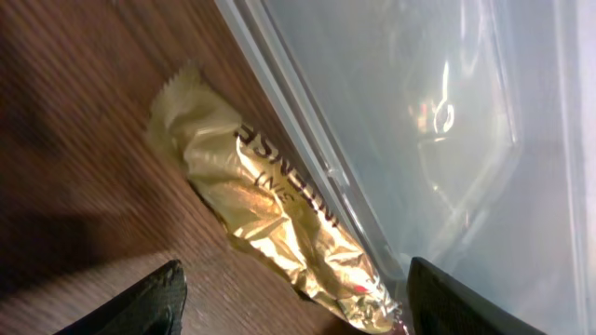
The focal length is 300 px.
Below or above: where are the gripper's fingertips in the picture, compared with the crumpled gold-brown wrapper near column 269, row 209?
In the picture, the gripper's fingertips are below the crumpled gold-brown wrapper near column 269, row 209.
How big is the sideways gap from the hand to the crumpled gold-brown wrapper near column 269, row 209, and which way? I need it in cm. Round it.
1 cm to the left, more or less.
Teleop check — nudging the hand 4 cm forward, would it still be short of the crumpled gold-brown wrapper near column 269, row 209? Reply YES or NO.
NO
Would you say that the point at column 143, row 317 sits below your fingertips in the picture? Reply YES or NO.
YES.
